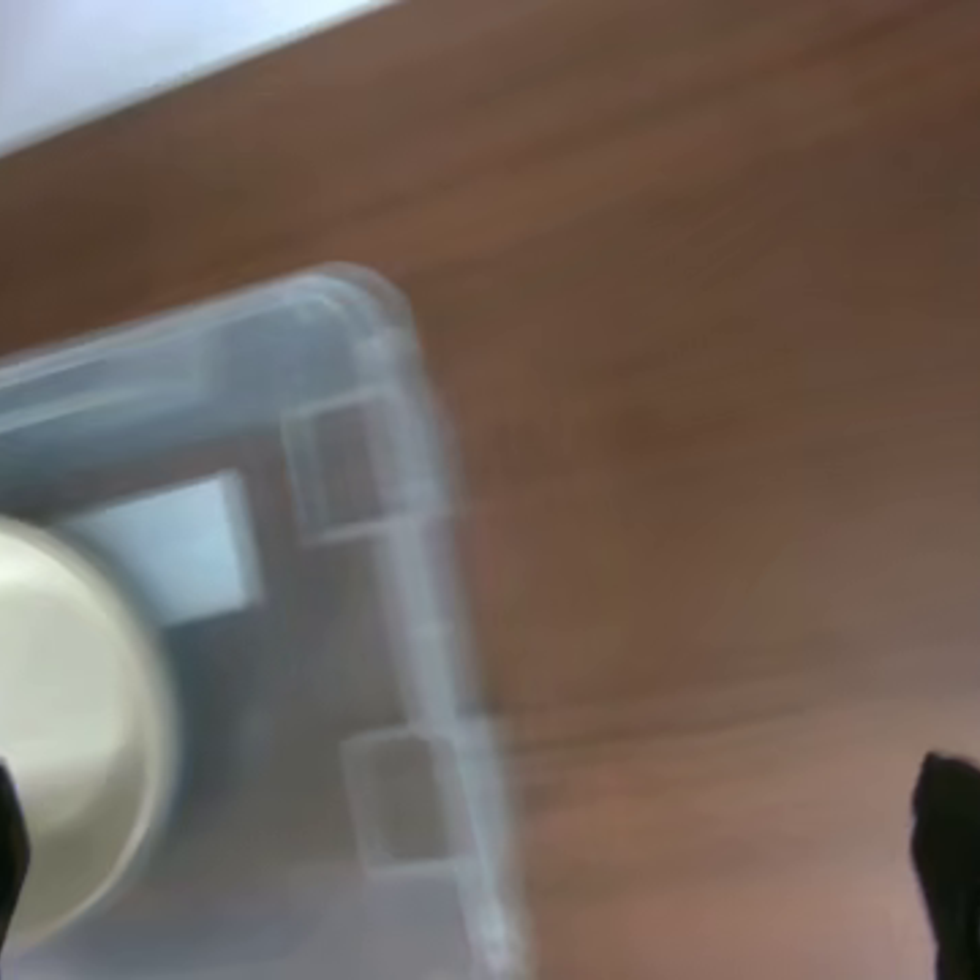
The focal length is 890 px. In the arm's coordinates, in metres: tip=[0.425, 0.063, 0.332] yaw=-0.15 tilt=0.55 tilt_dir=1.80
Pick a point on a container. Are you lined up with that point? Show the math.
Container: pixel (216, 439)
Where the gripper would land: (604, 618)
Error right in the picture ~ -0.207 m
Error up in the picture ~ 0.091 m
Picture right, in the arm's axes = (cos(yaw), sin(yaw)) = (cos(-0.15), sin(-0.15)) = (0.989, -0.149)
Picture up, in the arm's axes = (-sin(yaw), cos(yaw)) = (0.149, 0.989)
Move = error right * picture right + error up * picture up = -0.207 * (0.989, -0.149) + 0.091 * (0.149, 0.989) = (-0.191, 0.121) m
Target = tip + move = (0.425, 0.063) + (-0.191, 0.121) = (0.234, 0.184) m
Length of the move = sqrt((-0.191)**2 + 0.121**2) = 0.226 m
Lined up (within 0.02 m)? 0.226 >= 0.02, so no
